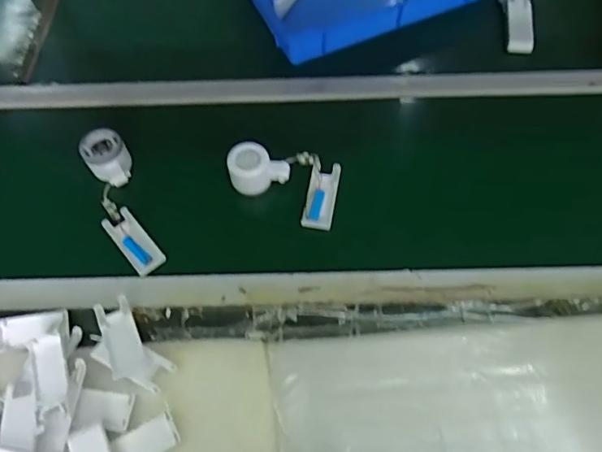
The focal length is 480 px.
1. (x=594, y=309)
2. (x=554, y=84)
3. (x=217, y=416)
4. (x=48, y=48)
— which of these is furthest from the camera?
(x=48, y=48)

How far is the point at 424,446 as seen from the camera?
52.5 cm

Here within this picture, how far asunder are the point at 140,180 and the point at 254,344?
0.302 meters

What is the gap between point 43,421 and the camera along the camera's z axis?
0.513 metres

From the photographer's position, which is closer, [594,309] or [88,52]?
[594,309]

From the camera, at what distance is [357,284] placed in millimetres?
614

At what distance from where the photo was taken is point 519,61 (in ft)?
2.740

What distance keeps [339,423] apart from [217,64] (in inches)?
26.35

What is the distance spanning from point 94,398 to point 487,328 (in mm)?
467

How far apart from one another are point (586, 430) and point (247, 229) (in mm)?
465

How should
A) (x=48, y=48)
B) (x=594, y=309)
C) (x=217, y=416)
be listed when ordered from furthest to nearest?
(x=48, y=48), (x=594, y=309), (x=217, y=416)

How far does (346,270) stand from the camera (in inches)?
24.91

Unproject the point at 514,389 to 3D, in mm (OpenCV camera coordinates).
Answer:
(244, 187, 547)

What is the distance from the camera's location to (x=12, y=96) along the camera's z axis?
2.566 ft

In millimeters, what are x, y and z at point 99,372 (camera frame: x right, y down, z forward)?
(-230, 168, 546)

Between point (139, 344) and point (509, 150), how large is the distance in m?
0.620

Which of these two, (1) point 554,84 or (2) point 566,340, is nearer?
(2) point 566,340

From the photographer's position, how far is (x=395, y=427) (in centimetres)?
53.4

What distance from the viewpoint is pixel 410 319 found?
58.7 centimetres

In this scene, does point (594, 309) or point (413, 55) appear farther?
point (413, 55)

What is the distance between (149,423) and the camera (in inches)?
20.64

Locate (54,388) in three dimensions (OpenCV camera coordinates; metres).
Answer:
(-0.273, 0.180, 0.529)

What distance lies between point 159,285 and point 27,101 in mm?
419
